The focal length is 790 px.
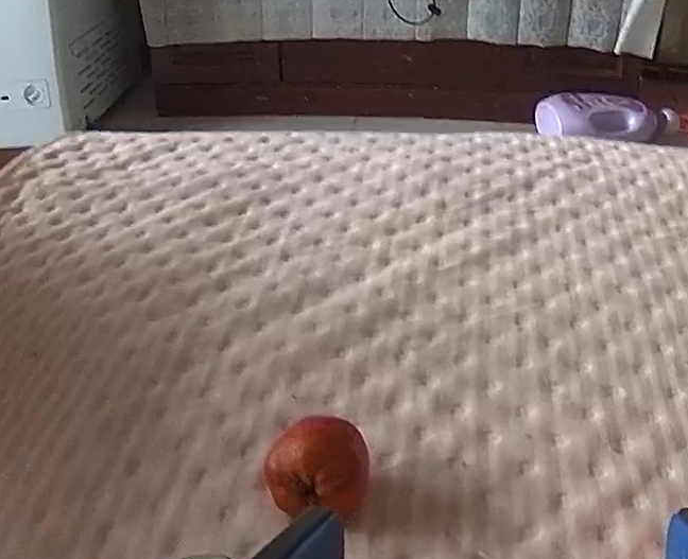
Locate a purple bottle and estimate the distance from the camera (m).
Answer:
(600, 115), 1.575 m

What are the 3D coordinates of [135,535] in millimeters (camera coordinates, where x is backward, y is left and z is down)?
(-246, 71, 81)

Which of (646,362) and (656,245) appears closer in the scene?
(646,362)

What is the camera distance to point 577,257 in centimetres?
38.4

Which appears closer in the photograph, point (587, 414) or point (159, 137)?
point (587, 414)

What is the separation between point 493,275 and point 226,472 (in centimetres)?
16.5

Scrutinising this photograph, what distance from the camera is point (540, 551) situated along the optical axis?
0.760ft

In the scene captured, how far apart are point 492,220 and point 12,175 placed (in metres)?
0.310

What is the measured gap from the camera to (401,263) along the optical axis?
381mm

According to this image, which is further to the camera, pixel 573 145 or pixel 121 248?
pixel 573 145

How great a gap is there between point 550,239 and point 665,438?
0.495 feet

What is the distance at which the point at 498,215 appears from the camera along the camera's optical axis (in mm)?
421

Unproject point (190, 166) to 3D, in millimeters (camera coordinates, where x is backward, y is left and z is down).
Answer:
(-490, 98, -71)

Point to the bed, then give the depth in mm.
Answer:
(401,310), 349 mm

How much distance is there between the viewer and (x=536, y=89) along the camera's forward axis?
169.0cm

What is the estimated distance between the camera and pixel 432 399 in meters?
0.298

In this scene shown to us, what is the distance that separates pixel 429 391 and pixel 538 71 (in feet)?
4.947

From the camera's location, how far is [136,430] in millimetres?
288

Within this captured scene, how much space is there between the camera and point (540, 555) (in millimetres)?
230
